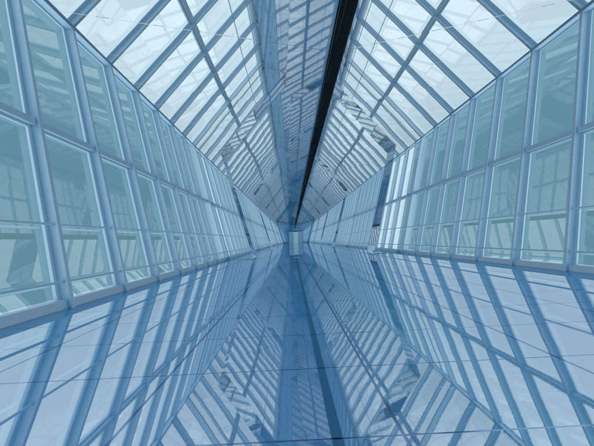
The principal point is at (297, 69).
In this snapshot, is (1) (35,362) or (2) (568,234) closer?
(1) (35,362)

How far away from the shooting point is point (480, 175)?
100ft

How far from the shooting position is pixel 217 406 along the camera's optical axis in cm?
202

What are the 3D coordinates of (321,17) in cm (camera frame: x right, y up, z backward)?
(35, 74, -699)

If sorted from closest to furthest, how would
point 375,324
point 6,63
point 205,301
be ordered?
point 375,324 < point 205,301 < point 6,63

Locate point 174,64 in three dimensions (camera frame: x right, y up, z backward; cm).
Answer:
(-253, 12, -1013)

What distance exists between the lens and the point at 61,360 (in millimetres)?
2977

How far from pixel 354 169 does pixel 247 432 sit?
25197 millimetres

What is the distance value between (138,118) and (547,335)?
36.0ft

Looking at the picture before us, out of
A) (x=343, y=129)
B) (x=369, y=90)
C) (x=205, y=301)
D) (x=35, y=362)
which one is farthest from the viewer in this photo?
(x=343, y=129)

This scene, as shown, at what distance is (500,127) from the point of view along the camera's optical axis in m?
33.3

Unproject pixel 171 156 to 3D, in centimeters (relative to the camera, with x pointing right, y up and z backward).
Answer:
(-752, -518, -2940)

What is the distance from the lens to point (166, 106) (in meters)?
14.0

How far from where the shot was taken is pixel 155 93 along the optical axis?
12.7m

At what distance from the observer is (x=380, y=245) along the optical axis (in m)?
19.6

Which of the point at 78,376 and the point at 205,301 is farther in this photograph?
the point at 205,301

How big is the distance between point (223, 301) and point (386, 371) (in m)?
3.70

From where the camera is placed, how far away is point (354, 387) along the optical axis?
2.20 meters

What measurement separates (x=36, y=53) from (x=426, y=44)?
3517 centimetres

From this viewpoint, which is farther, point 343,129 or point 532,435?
point 343,129

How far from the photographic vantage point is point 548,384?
2.13 metres

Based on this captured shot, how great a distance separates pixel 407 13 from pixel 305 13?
60.7 inches

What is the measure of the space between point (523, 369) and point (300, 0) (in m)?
4.95
